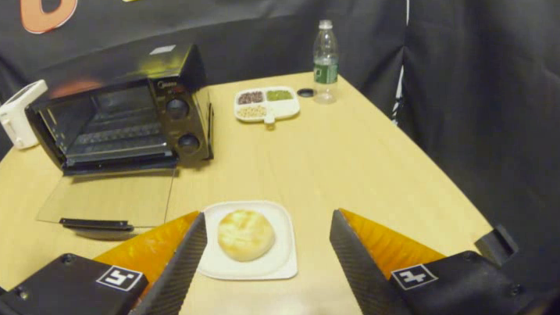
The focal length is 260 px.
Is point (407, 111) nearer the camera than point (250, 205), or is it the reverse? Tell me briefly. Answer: Looks like point (250, 205).
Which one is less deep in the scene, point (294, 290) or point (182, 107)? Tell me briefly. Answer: That's point (294, 290).
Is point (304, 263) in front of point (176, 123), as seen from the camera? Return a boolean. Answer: true
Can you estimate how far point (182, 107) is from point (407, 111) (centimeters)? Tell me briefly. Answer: 96.9 cm
